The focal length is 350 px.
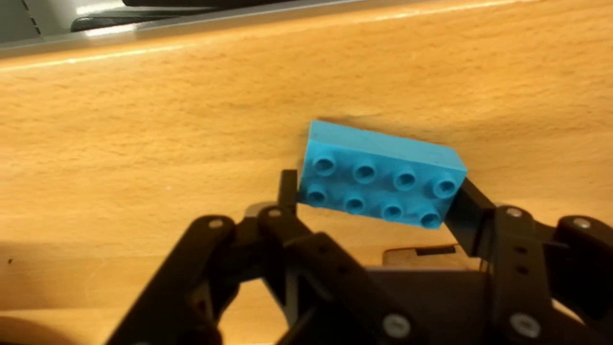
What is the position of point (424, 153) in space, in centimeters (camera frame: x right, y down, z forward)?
(4.8, -0.9, 14.7)

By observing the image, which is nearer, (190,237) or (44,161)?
(190,237)

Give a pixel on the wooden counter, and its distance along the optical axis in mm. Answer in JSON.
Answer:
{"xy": [167, 119], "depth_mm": 166}

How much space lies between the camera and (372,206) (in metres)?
0.151

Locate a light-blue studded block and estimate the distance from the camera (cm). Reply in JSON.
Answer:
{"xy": [383, 184], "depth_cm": 14.5}

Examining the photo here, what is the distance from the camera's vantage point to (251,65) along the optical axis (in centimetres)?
15.0

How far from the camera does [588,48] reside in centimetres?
13.9

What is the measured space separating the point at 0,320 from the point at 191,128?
244 millimetres

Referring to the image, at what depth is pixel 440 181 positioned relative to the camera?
14.2cm

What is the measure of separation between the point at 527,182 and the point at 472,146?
0.037 m

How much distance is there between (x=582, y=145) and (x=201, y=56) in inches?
6.89

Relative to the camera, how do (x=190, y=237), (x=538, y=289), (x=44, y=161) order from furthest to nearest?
(x=44, y=161) > (x=190, y=237) > (x=538, y=289)

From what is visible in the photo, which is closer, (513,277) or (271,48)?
(513,277)

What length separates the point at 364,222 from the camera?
0.633 ft

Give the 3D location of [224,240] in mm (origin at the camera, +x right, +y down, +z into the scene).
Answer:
(-26, 20, 106)

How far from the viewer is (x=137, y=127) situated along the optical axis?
16.9cm

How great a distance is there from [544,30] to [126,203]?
8.43 inches

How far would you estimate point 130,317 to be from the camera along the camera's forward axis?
7.7cm

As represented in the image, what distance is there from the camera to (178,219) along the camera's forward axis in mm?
200
